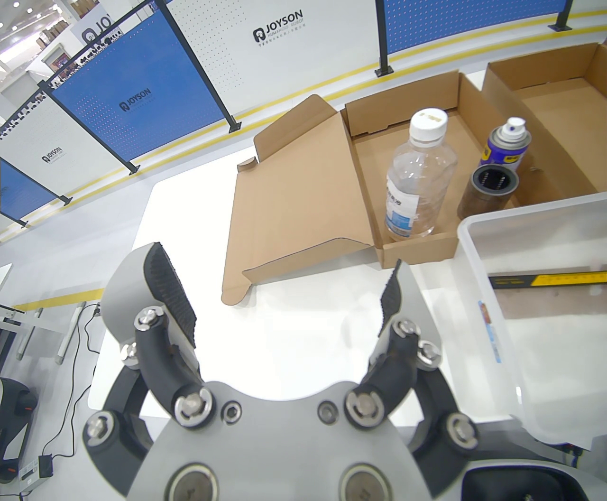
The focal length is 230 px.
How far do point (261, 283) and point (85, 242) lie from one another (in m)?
2.79

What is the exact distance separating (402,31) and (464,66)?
0.57m

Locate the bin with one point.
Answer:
[480,246]

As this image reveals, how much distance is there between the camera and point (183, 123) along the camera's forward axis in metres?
2.35

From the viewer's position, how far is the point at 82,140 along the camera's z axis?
2.39 meters

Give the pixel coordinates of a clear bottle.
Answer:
(419,181)

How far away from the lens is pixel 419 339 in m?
0.08

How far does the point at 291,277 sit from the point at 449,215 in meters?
0.26

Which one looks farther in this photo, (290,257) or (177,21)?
(177,21)

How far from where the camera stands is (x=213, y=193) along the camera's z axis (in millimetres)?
563

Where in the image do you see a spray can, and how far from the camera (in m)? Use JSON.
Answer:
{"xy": [508, 146], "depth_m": 0.251}

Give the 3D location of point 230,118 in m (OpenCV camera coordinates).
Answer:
(-0.575, -1.379, 2.279)

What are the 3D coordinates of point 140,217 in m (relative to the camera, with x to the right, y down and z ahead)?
(-1.371, -0.337, 2.089)

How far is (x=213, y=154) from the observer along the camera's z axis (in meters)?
2.22

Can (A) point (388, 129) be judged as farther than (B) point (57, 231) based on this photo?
No

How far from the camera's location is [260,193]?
1.568ft

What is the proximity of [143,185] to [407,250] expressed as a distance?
2.82 metres

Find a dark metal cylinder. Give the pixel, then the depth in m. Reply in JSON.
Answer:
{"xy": [485, 194], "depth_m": 0.259}

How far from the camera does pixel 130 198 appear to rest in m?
2.36

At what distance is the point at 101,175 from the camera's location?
2823mm

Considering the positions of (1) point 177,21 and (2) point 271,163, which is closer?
(2) point 271,163
